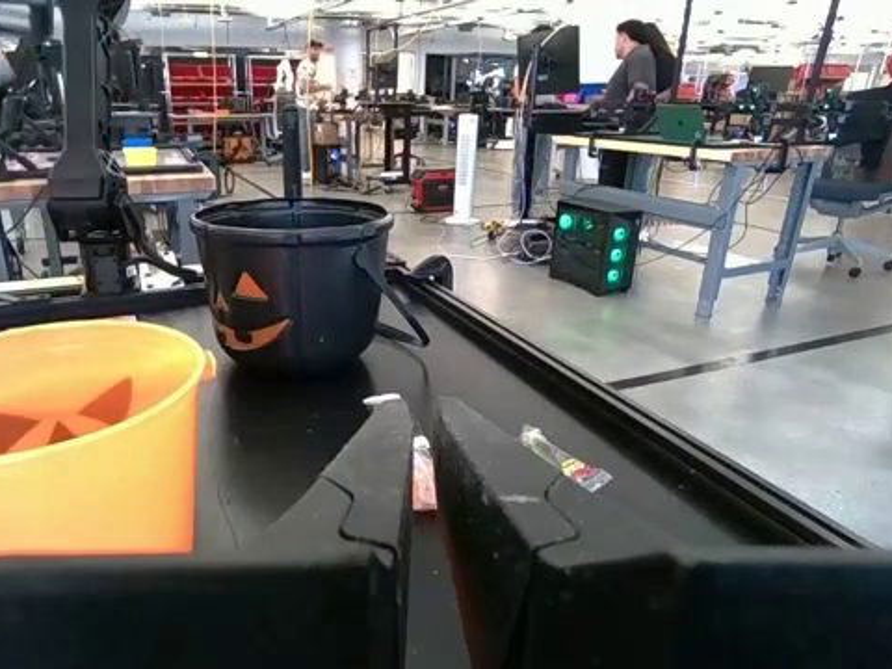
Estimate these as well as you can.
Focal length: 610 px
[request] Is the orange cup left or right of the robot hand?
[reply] Left.
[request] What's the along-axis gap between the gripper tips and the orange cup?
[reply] 0.084 metres.
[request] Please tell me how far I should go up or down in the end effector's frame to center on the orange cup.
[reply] Down 0.073 metres.
